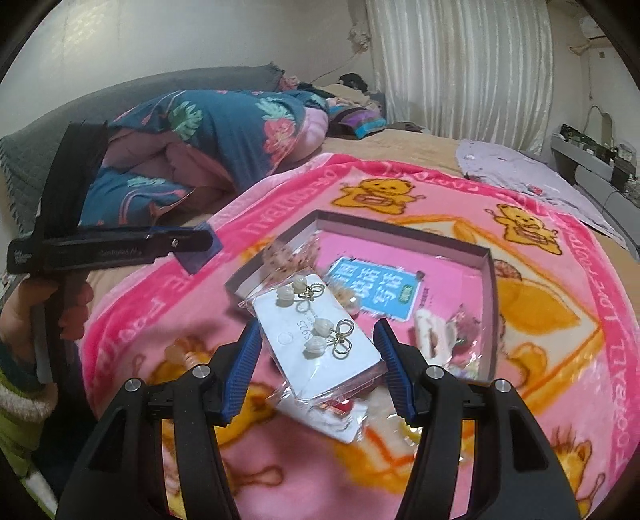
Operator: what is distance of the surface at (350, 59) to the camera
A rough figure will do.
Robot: About 2011 mm
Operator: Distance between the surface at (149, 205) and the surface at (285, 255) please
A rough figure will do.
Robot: About 343 mm
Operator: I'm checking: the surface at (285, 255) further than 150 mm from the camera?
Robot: Yes
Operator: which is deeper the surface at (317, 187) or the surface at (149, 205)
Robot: The surface at (317, 187)
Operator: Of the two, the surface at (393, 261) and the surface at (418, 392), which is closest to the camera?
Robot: The surface at (418, 392)
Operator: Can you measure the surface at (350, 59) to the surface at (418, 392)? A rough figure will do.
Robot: About 3031 mm
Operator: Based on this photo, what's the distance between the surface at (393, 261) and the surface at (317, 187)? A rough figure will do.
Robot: About 339 mm
